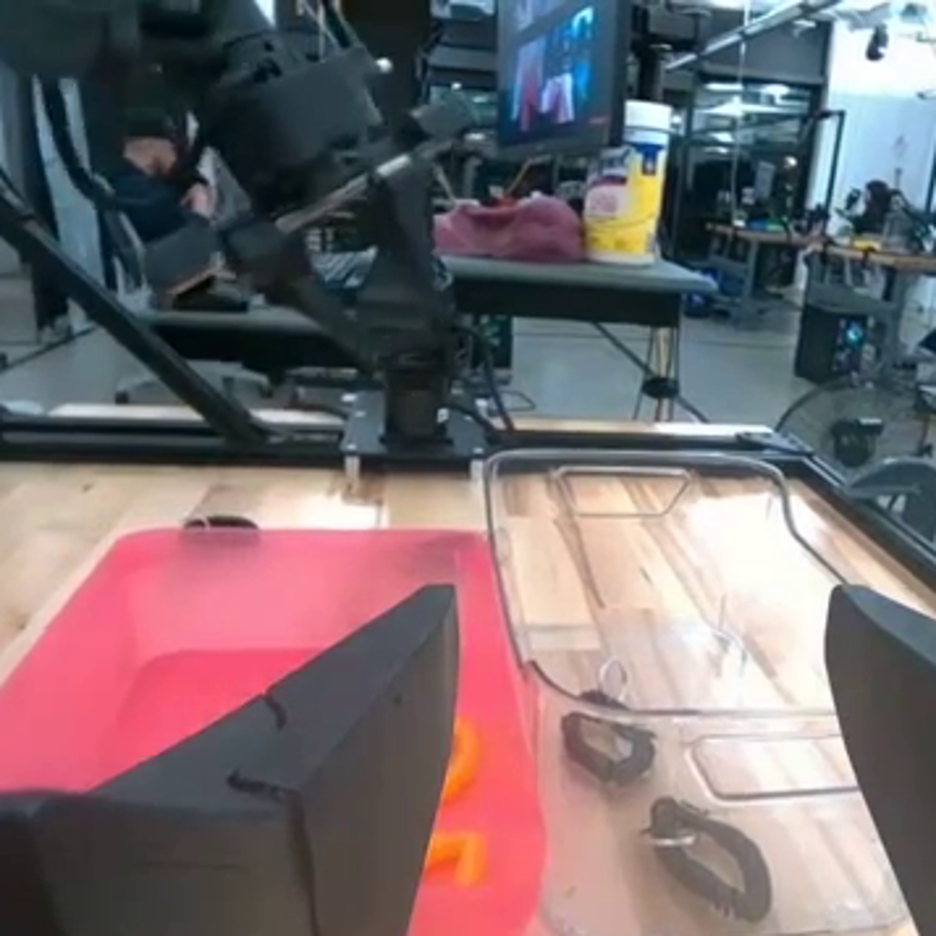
The longest visible dimension of the black spring keychain at 677,827 is 6 cm.
The depth at the red tray at 205,606 is 44 cm.
Going straight from the black spring keychain at 677,827 to the red tray at 205,606 covers 26 cm.
